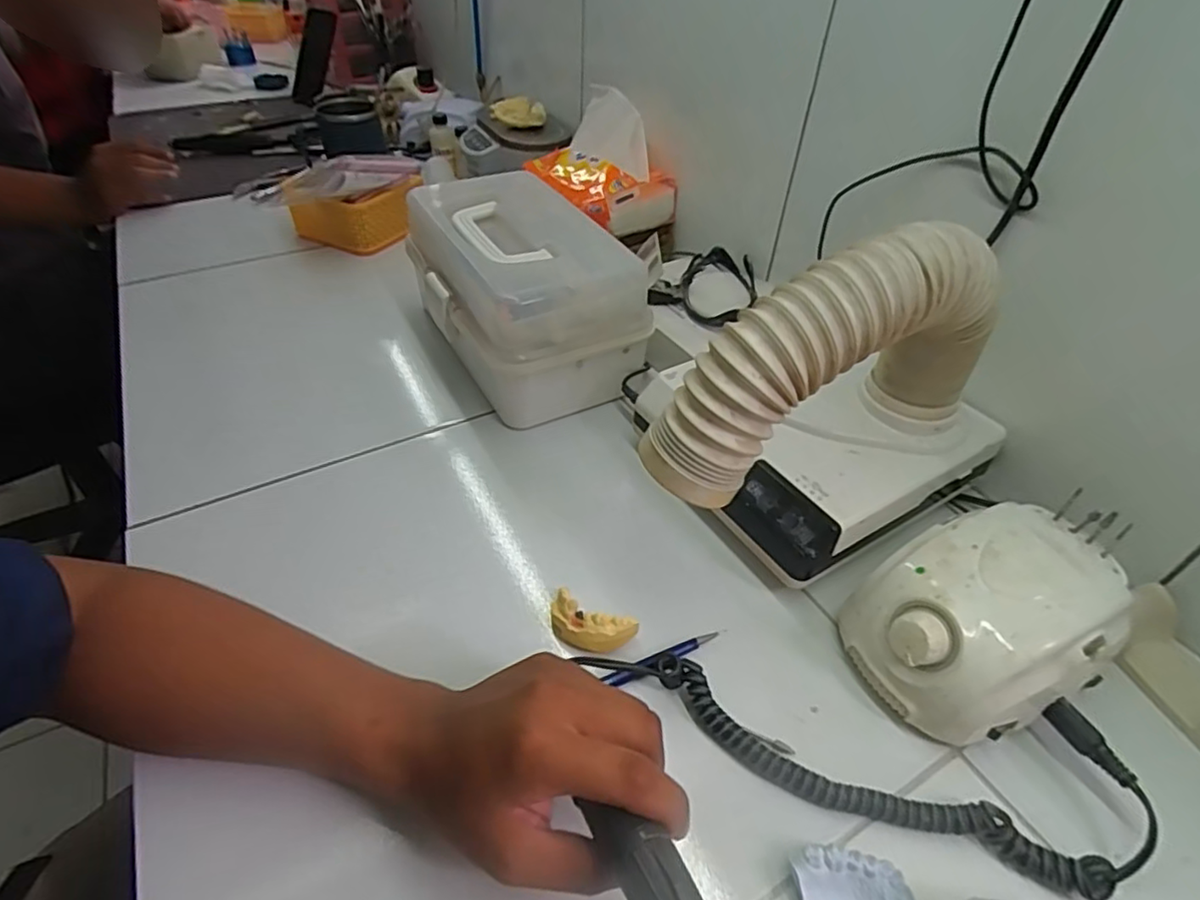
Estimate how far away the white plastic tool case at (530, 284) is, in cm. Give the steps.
Edge pixels: (522, 170), (522, 429)
Physical span ~ 24.7 cm
Span in the image = 429 - 170 = 259 px
Focal length ~ 620 px
Depth = focal length * physical span / span in the image = 620 * 24.7 / 259 = 59.1 cm
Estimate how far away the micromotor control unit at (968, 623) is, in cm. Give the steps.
Edge pixels: (838, 623), (1131, 623)
Physical span ~ 17.5 cm
Span in the image = 1131 - 838 = 293 px
Depth = focal length * physical span / span in the image = 620 * 17.5 / 293 = 37.0 cm
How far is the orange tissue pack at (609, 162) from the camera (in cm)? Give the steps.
Edge pixels: (573, 137), (674, 221)
Physical span ~ 15.4 cm
Span in the image = sqrt((674 - 573)**2 + (221 - 137)**2) = 131 px
Depth = focal length * physical span / span in the image = 620 * 15.4 / 131 = 72.9 cm
